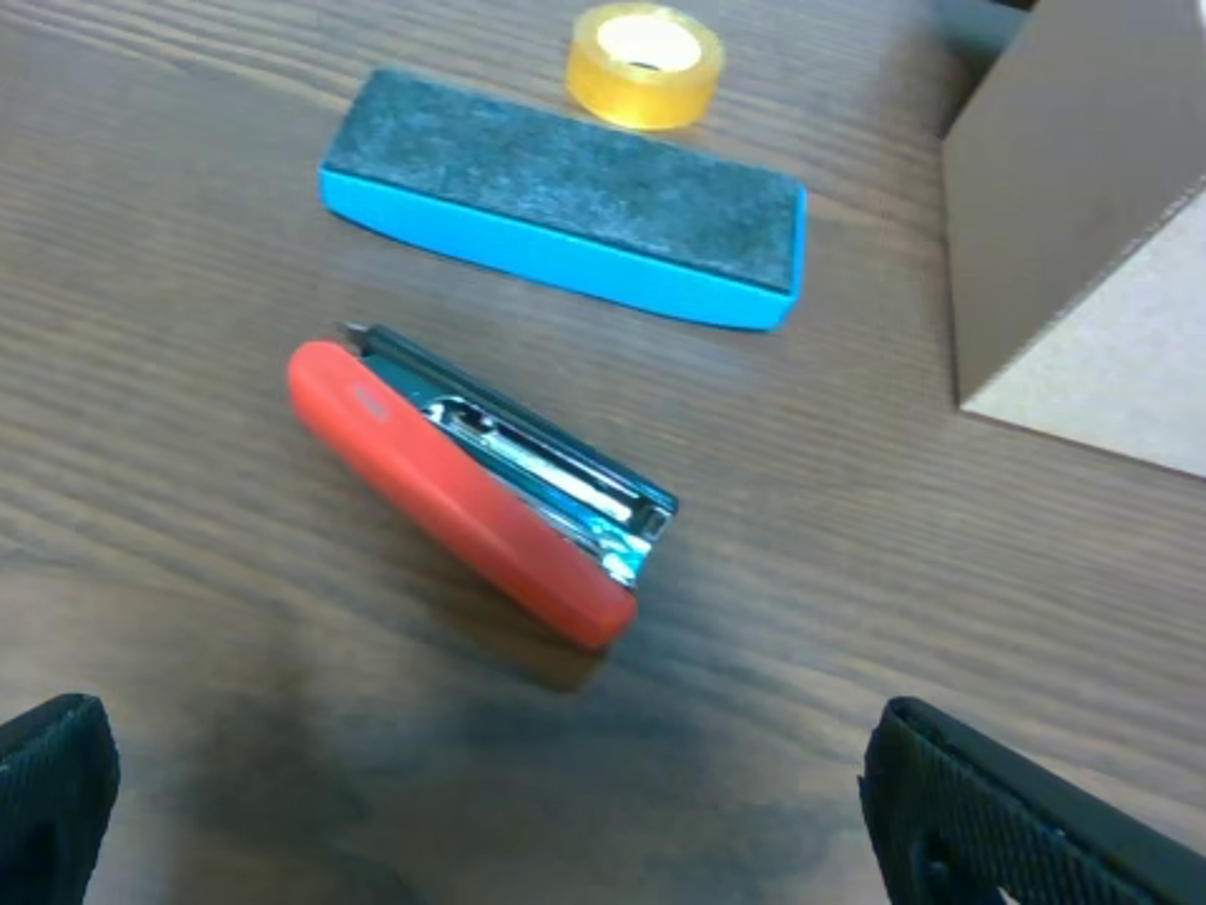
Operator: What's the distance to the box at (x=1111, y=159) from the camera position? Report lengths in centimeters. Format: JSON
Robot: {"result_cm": 20}
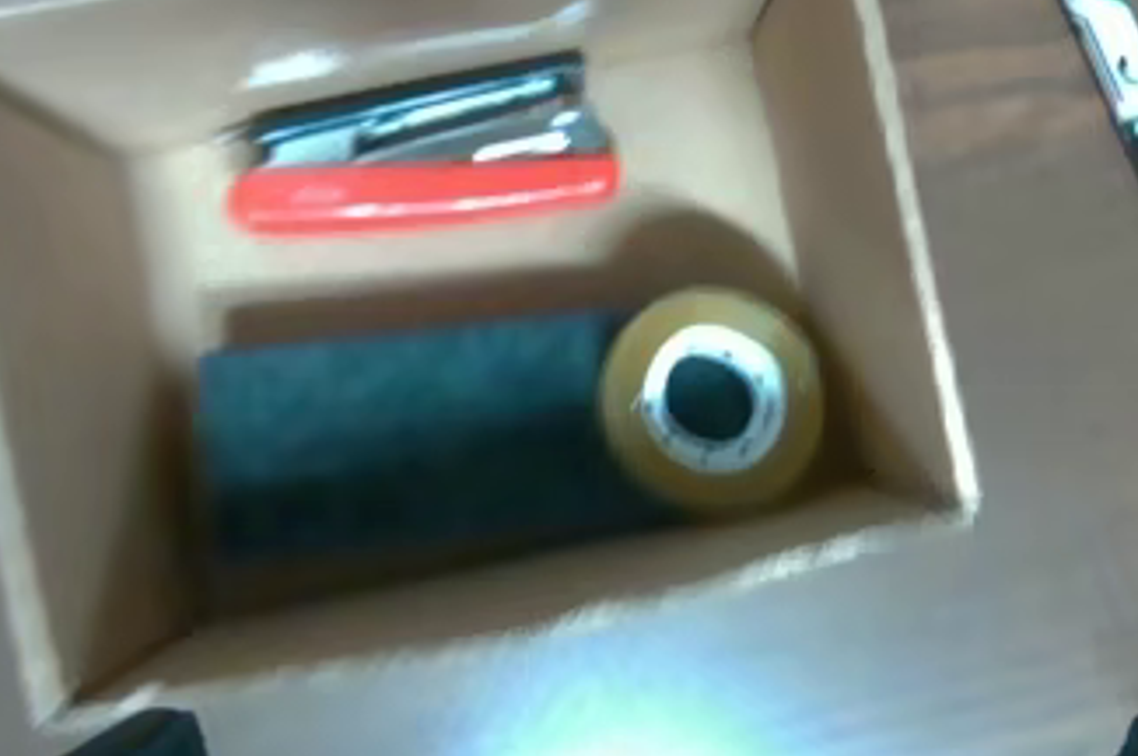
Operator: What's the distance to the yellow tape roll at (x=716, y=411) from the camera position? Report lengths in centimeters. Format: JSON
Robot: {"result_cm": 29}
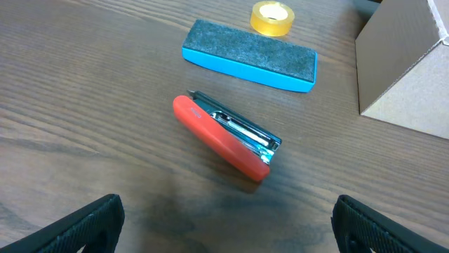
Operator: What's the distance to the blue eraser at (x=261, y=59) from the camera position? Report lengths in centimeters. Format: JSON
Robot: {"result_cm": 24}
